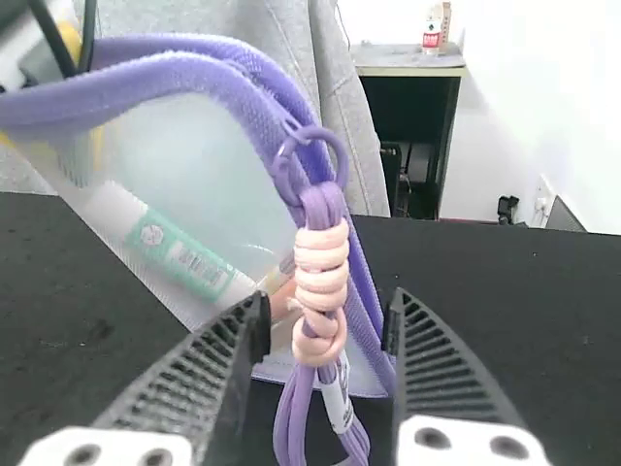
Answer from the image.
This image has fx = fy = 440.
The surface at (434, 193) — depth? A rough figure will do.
1.8 m.
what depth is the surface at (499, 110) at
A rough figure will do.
1.6 m.
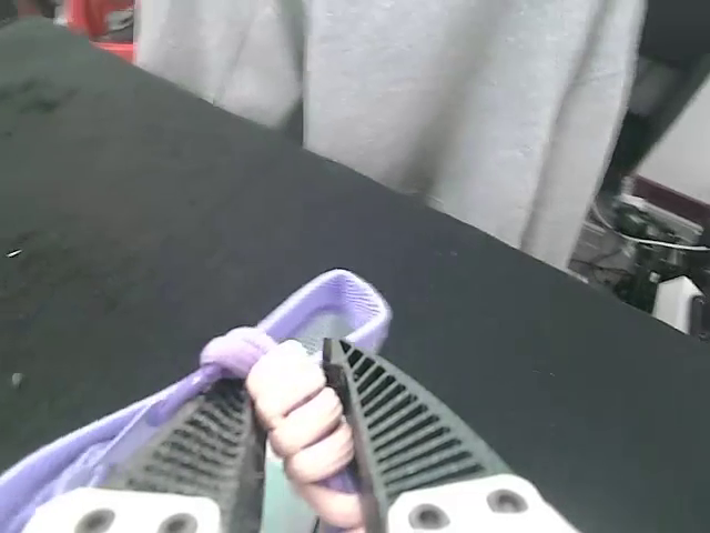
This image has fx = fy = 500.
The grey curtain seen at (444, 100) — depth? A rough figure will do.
0.5 m.
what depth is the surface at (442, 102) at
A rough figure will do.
0.5 m.
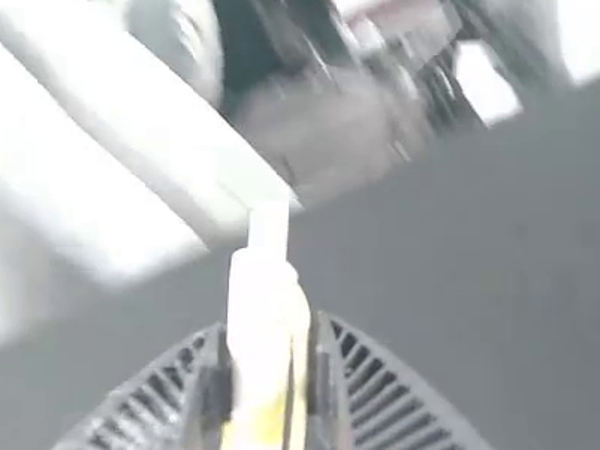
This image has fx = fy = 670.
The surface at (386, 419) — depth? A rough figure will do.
0.1 m.
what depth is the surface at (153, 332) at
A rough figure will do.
0.4 m.
